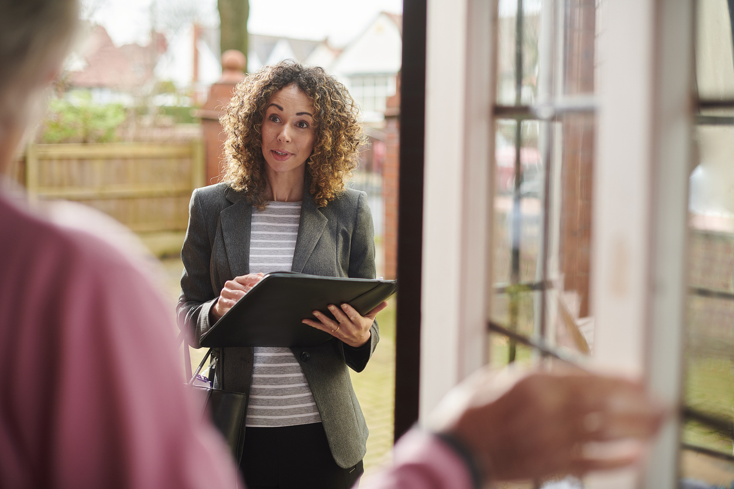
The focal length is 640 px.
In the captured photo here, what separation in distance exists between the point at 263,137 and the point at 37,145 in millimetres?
7512

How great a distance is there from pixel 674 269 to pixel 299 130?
4.40 ft

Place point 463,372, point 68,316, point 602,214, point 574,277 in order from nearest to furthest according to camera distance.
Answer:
point 68,316
point 602,214
point 574,277
point 463,372

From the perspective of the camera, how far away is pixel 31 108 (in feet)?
1.71

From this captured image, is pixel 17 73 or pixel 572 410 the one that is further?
pixel 572 410

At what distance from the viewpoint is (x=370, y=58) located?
87.9 ft

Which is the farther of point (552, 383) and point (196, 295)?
point (196, 295)

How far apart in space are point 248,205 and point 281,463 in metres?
0.72

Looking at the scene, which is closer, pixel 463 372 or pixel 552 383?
pixel 552 383

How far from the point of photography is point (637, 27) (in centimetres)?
67

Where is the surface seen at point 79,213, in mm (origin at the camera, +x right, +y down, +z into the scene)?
(-234, -26, 520)

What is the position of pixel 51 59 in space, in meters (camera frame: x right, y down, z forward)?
(-0.26, -0.15, 0.52)

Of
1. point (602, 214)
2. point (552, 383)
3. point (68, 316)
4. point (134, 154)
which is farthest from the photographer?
point (134, 154)

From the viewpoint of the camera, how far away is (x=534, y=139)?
37.1 inches

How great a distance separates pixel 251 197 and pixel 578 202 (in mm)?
1195

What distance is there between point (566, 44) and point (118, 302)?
0.68m

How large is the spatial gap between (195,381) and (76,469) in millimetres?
1353

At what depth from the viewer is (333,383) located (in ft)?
5.76

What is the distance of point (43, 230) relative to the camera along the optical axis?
474 mm

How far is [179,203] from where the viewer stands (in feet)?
29.8

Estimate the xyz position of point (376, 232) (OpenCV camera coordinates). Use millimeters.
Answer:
(153, -203, 10781)

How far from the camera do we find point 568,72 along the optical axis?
85 cm

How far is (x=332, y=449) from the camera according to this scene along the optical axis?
171 cm
